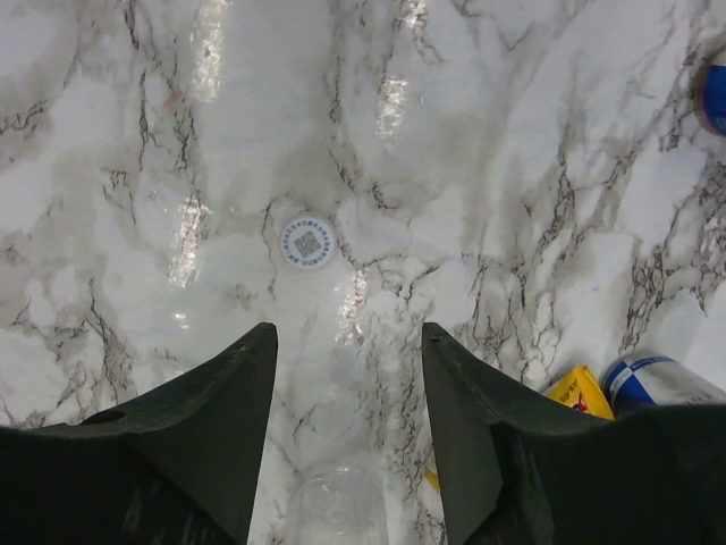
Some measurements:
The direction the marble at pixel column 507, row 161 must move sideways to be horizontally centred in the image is left.
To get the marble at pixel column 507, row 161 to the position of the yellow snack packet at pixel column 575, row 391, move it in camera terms 4.8 cm to the right, 13.0 cm down and 2.3 cm forward.
